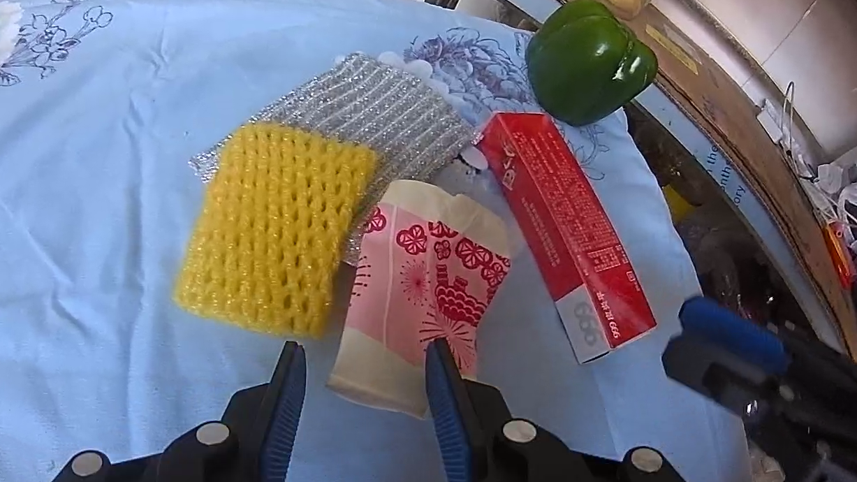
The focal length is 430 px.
Operator: Which half of the photo should I crop off to remove the yellow sponge, left or right?
Robot: left
Operator: Which side edge of the image, right or left, would the red carton at (587, 270) reach first if pushed sideways along the shortest route out?
Robot: right
Operator: If the yellow sponge were pushed to the left in the image, would it end up nearer the photo's centre?
Robot: no
